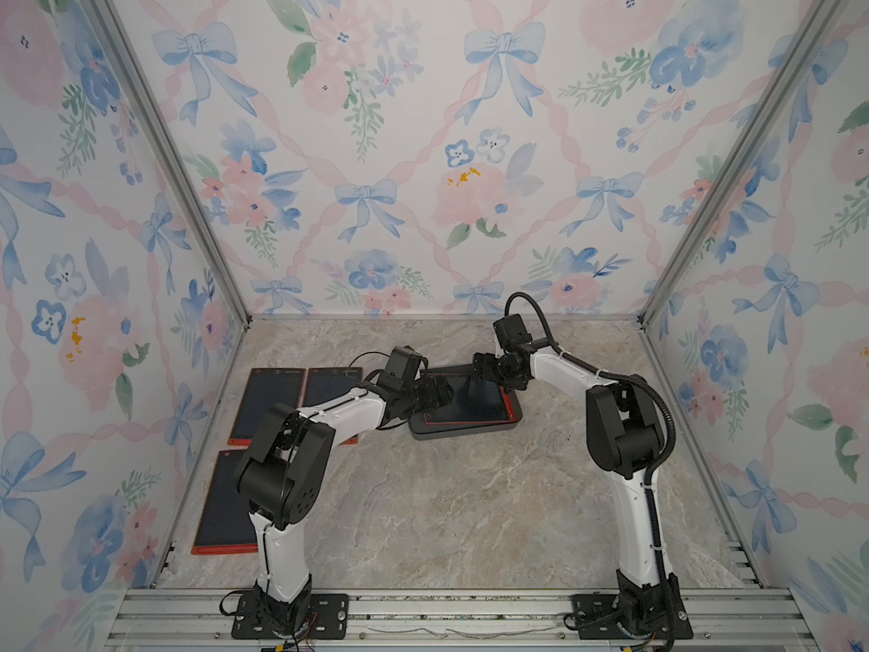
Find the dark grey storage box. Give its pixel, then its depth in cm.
(416, 425), 99.0 cm
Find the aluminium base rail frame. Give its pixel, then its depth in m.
(379, 620), 0.767 m
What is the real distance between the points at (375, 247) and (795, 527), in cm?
104.9
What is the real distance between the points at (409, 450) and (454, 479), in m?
0.123
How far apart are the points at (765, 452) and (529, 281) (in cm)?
65.0
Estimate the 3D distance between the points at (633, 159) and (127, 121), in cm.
101.8
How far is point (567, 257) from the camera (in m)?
1.114
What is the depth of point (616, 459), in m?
0.605
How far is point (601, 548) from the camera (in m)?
0.835
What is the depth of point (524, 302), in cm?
122.9
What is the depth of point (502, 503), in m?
0.890
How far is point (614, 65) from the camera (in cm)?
78.7
